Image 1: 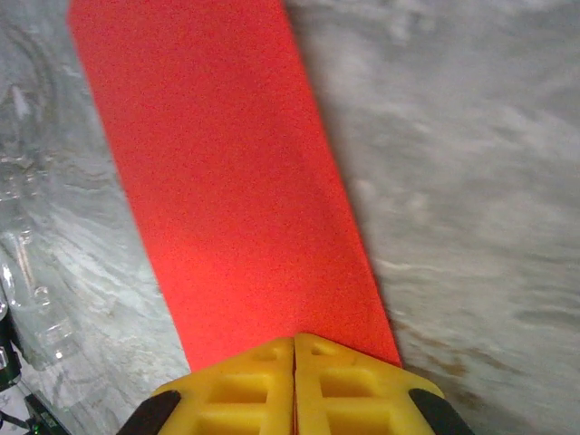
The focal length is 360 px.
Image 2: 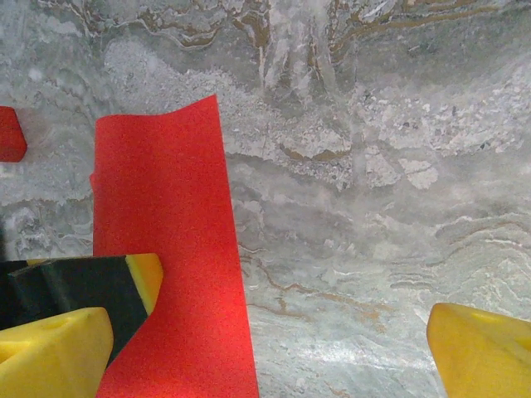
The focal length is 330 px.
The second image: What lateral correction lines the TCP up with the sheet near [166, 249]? Best guess: 72 millimetres to the left.
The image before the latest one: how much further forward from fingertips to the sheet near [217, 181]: Close to 26 millimetres.
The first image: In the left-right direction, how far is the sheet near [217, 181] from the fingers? 22 millimetres to the left, more or less.
